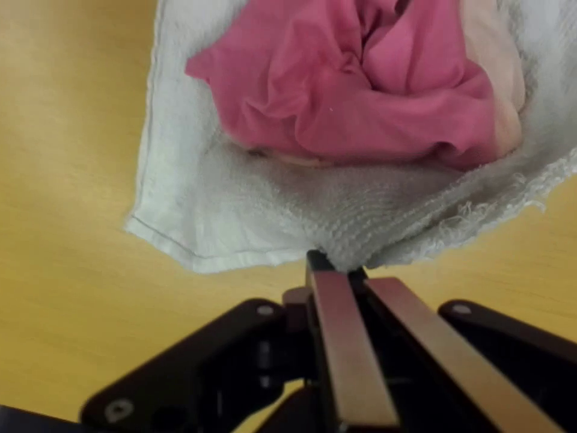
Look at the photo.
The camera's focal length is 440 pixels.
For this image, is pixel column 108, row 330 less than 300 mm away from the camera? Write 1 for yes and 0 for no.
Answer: 0
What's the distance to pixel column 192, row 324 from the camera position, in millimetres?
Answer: 506
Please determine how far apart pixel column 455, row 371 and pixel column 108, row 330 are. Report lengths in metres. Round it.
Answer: 0.51
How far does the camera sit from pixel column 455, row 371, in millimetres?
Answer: 91
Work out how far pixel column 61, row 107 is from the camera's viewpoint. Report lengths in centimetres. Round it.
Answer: 42
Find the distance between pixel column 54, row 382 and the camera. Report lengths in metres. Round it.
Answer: 0.57
